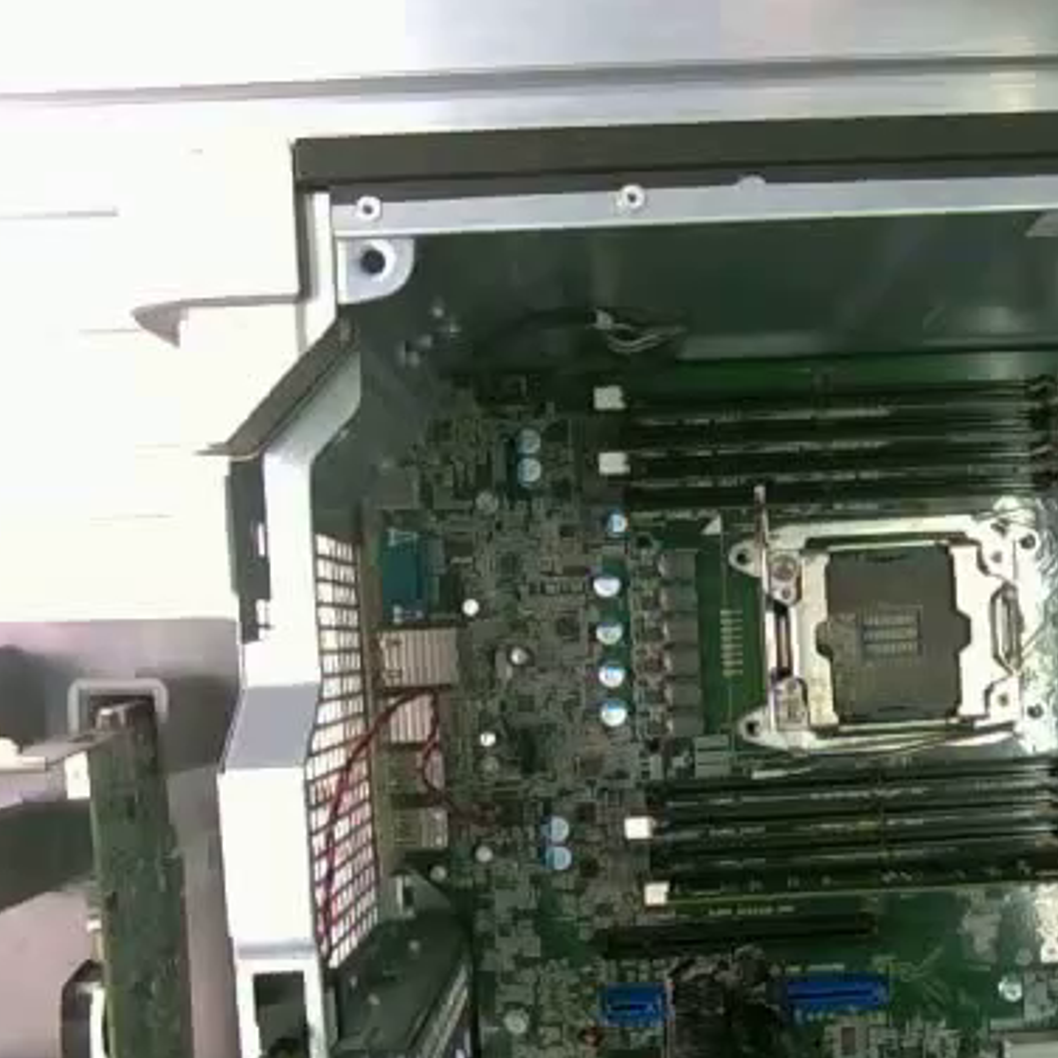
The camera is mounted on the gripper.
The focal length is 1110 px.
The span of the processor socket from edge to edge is 3.5 inches.
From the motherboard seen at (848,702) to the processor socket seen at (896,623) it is 1.2 inches.
